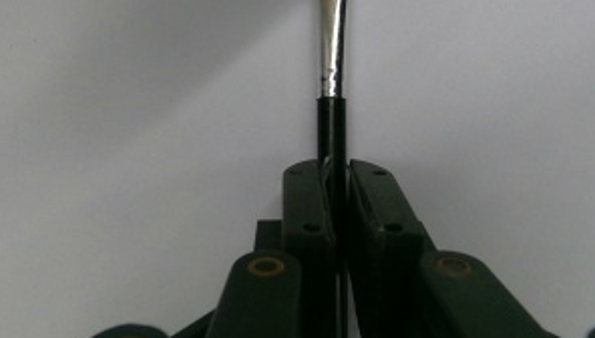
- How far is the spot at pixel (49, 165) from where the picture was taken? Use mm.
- 117 mm.
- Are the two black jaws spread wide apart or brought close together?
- Brought close together
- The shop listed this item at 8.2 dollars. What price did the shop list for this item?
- 8.2 dollars
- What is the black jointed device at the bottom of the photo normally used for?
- Gripping and holding objects
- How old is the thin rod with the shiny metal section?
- Can't tell from the photo
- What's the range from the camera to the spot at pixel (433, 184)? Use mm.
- 112 mm.
